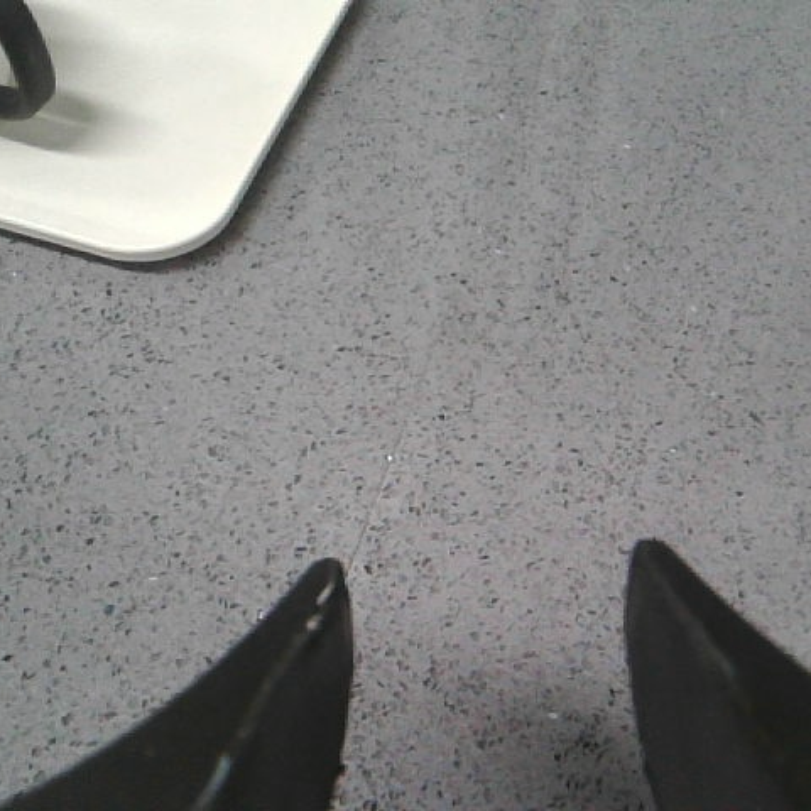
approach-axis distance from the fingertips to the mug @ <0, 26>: 21.2 cm.
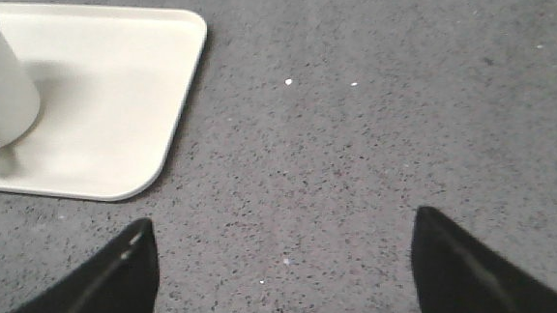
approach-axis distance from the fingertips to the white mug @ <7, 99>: 23.9 cm.
